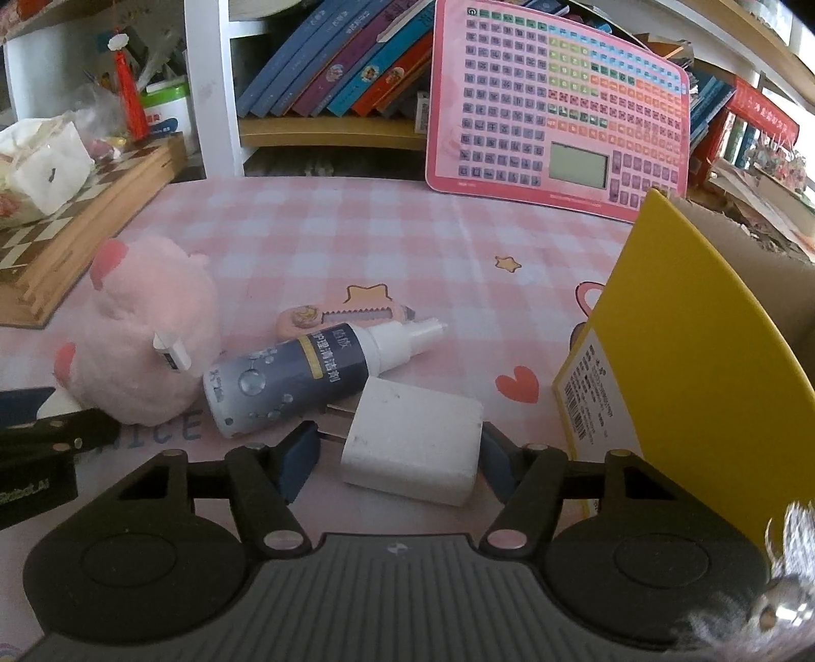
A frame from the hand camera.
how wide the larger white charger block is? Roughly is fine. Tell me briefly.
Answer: Close to 5 cm.
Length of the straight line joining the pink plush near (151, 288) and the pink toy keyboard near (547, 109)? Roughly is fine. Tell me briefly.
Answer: About 37 cm apart.
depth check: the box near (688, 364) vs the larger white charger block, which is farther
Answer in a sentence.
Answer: The larger white charger block is the more distant one.
